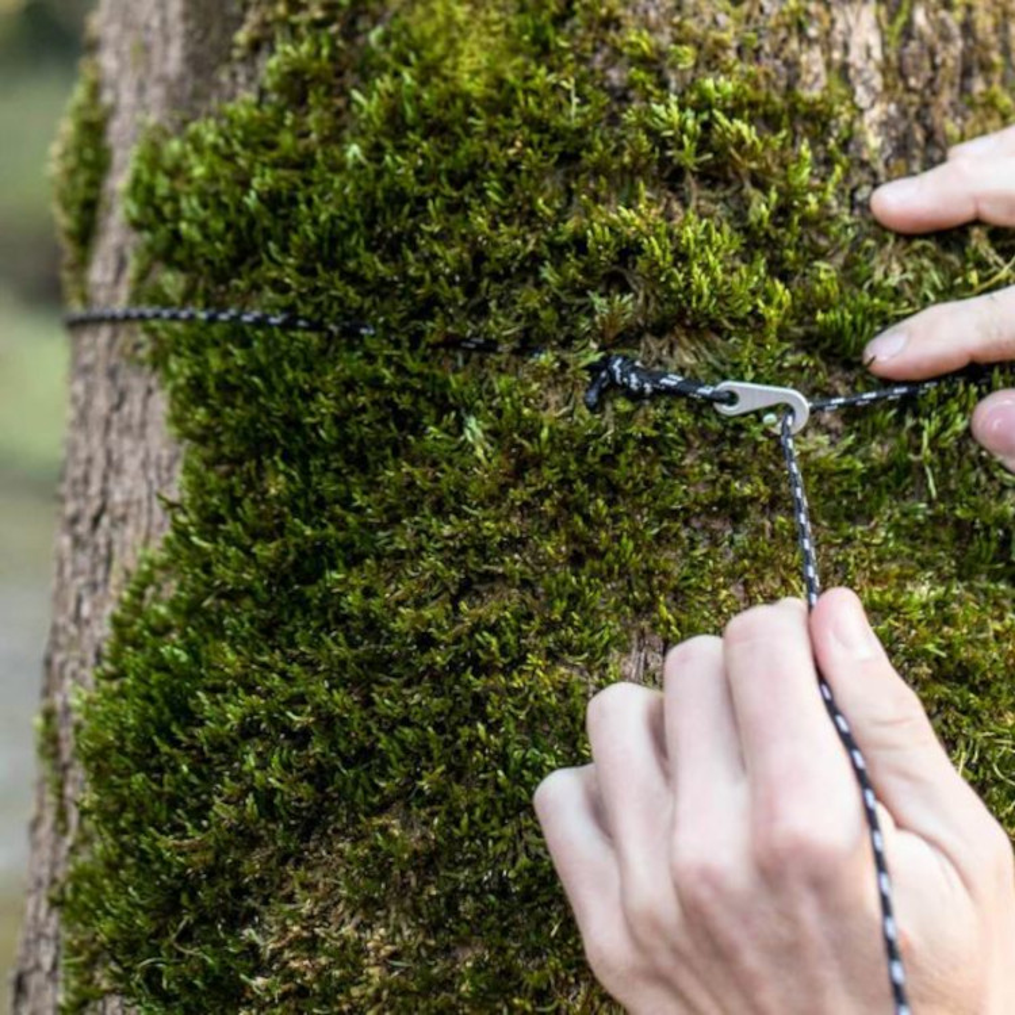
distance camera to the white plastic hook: 41.6 cm
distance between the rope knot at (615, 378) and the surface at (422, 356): 5.3 cm
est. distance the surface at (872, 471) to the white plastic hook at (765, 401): 3.8 cm
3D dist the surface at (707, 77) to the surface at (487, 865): 21.7 cm
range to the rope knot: 42.5 cm
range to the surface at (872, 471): 43.0 cm
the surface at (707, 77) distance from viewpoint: 44.4 cm
